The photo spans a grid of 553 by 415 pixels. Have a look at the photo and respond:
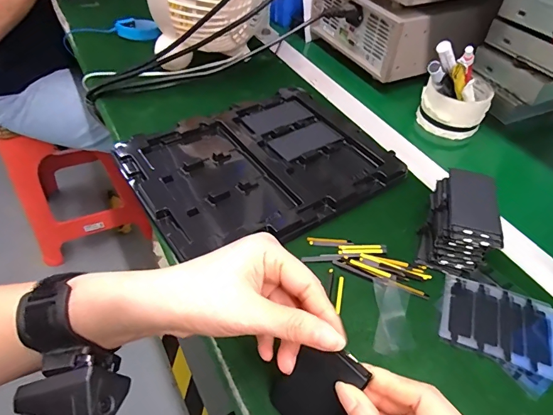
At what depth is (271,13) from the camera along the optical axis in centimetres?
74.8

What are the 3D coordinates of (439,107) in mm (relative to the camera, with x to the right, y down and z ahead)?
(215, -130, 512)

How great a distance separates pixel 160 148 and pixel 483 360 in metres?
0.400

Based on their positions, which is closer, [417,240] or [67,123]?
[417,240]

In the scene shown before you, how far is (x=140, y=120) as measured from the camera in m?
0.550

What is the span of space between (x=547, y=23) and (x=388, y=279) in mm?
432

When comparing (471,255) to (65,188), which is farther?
(65,188)

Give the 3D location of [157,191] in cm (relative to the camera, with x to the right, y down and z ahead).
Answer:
(-13.0, -1.7, 43.0)

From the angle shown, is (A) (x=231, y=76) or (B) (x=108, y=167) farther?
(B) (x=108, y=167)

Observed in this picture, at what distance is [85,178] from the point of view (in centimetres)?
150.8

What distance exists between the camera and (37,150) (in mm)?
1022

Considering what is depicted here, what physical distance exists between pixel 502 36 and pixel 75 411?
26.88 inches

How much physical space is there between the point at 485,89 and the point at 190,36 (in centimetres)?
41.5

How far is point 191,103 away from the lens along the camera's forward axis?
570 mm

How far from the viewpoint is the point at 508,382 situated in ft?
0.973

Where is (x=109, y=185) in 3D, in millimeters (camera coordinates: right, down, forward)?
(-627, -79, 1477)

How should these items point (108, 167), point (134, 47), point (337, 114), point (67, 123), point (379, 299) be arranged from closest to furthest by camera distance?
point (379, 299)
point (337, 114)
point (134, 47)
point (67, 123)
point (108, 167)

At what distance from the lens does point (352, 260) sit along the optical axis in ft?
1.221

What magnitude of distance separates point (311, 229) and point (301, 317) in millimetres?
179

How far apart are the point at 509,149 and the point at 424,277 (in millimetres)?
424

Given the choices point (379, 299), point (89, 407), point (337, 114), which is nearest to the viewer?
point (89, 407)

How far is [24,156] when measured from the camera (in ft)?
3.369

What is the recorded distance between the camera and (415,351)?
12.36 inches
